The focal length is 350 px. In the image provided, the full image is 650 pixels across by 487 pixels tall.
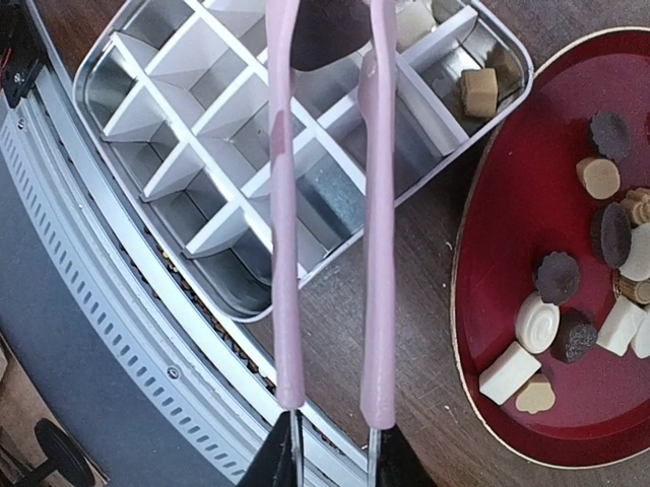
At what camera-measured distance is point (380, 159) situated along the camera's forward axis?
7.2cm

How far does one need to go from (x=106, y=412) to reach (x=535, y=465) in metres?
0.397

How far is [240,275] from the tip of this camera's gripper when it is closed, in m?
0.120

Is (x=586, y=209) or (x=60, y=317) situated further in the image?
(x=60, y=317)

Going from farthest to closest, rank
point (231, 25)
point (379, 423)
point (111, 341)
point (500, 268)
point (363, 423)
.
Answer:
point (111, 341), point (363, 423), point (500, 268), point (231, 25), point (379, 423)

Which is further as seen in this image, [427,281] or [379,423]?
[427,281]

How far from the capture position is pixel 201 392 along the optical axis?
23.4 centimetres

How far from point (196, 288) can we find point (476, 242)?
0.150 metres

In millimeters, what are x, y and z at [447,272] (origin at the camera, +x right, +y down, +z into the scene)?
(67, 18, 190)

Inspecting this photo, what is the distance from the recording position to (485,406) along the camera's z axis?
17.9cm

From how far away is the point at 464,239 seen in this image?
6.53 inches

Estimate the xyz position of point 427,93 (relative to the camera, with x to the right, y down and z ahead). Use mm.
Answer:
(39, -59, 127)

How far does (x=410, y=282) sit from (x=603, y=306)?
13.3 centimetres

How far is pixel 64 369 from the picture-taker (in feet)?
0.884

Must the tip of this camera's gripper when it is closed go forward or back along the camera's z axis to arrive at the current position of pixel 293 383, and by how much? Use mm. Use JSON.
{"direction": "back", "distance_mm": 23}

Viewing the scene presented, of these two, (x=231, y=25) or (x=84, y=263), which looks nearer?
(x=231, y=25)

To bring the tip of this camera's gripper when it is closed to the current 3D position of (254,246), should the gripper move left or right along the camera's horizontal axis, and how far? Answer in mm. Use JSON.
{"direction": "left", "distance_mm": 47}

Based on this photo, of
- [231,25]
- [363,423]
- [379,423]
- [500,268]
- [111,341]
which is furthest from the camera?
[111,341]

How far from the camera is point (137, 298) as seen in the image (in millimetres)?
231

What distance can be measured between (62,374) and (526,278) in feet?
1.411

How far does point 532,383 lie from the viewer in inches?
6.80

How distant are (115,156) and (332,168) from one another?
123 mm

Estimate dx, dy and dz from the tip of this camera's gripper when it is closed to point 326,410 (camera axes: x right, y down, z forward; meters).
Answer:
(-0.004, 0.064, 0.129)

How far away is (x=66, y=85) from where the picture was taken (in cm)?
21.5

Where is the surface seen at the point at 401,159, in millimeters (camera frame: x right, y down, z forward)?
(37, -42, 174)

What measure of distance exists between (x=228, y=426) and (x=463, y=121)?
26.8 centimetres

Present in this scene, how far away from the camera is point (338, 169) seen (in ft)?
0.609
